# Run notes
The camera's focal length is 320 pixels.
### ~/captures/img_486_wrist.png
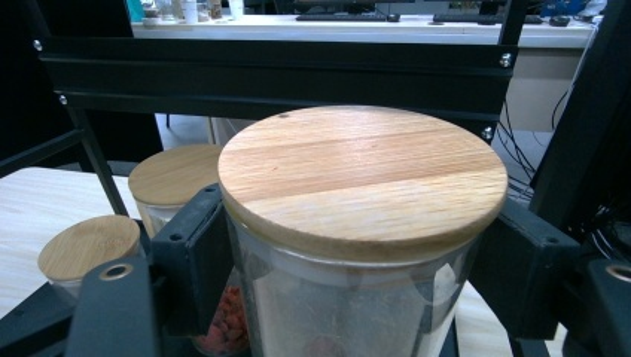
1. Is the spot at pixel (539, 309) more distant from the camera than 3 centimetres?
Yes
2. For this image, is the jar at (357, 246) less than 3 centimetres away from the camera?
No
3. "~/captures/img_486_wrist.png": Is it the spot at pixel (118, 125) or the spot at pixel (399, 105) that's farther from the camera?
spot at pixel (118, 125)
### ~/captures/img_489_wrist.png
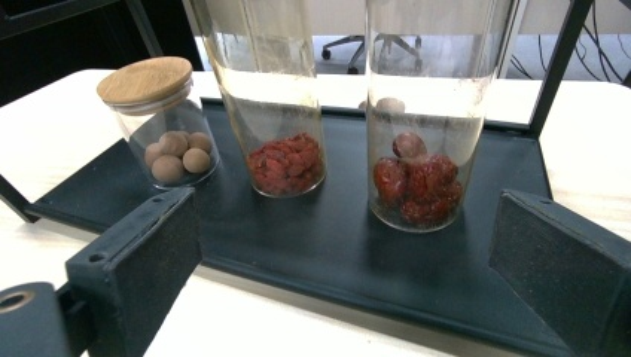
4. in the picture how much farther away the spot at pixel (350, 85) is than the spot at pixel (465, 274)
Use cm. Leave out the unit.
22.5
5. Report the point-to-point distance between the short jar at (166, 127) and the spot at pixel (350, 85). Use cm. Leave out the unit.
24.4
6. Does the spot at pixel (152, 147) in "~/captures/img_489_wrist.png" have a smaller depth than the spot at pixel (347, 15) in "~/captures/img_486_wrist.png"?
Yes
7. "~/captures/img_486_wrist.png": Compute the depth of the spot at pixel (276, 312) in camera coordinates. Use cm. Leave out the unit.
6.7
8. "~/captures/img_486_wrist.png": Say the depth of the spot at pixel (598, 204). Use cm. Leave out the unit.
109.1
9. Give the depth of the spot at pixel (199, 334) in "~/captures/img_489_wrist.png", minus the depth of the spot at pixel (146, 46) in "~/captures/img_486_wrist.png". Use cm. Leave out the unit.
-8.3
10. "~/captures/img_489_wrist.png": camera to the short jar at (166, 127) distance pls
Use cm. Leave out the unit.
23.6
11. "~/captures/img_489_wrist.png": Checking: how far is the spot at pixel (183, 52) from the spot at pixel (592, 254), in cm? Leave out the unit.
157.9
